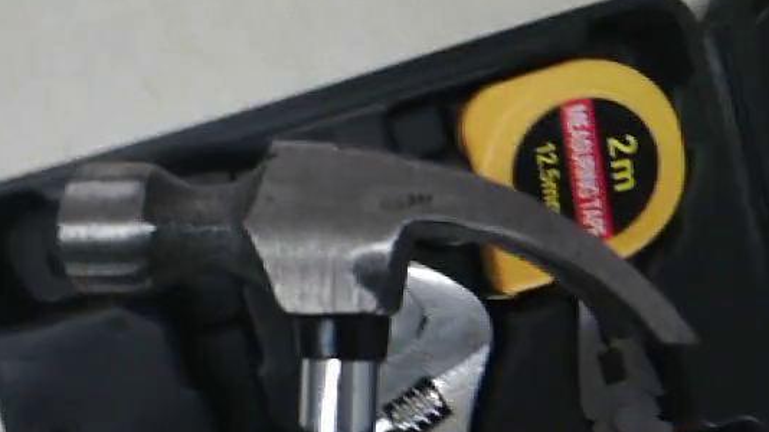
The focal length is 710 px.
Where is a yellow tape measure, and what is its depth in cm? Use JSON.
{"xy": [579, 151], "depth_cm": 19.1}
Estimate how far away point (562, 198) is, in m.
0.193
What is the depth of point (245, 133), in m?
0.191
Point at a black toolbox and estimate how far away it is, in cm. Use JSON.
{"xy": [45, 403], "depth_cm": 19.3}
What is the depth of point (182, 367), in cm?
19.3
